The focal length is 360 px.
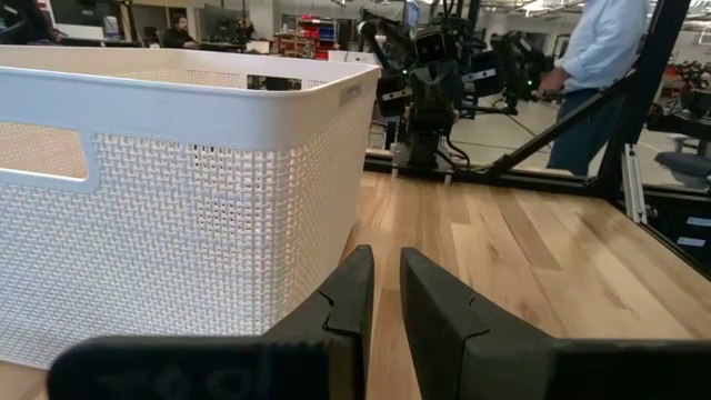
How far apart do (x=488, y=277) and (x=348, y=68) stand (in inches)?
12.11

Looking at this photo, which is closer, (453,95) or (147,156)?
(147,156)

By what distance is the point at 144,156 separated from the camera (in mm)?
162

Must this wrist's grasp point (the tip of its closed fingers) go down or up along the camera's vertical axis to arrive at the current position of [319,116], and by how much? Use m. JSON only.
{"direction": "up", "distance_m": 0.065}

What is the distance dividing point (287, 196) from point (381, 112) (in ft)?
1.46

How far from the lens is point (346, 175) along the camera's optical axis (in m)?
0.33

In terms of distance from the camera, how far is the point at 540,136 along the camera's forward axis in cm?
70.2

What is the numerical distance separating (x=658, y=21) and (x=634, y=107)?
0.458 ft

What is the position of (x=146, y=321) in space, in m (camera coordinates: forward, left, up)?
(0.208, 0.123, -0.069)

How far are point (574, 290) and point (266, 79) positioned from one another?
0.46m

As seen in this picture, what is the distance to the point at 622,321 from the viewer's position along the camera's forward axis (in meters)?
0.36

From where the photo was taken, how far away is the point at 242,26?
466.9 cm

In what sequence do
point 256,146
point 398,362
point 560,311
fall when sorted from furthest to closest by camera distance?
point 560,311 → point 398,362 → point 256,146

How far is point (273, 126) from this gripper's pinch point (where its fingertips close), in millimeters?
83

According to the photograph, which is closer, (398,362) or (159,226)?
(159,226)

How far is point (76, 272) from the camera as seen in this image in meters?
0.20

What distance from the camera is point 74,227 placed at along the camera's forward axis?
18.6 centimetres

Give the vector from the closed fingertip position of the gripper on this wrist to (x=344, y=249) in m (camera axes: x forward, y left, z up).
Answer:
(0.343, 0.026, -0.039)

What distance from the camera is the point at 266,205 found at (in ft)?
0.56

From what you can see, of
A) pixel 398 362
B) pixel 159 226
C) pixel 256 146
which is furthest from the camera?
pixel 398 362

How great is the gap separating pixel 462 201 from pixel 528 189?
18.5 cm

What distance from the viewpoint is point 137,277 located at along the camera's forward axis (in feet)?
0.64

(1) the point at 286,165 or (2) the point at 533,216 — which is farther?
(2) the point at 533,216

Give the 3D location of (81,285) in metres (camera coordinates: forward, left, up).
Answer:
(0.204, 0.158, -0.047)

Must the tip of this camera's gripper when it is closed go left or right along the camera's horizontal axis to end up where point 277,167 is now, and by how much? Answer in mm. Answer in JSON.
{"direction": "left", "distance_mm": 47}

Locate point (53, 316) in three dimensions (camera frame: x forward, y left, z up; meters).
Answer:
(0.220, 0.188, -0.070)

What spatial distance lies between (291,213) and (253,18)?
5.37 metres
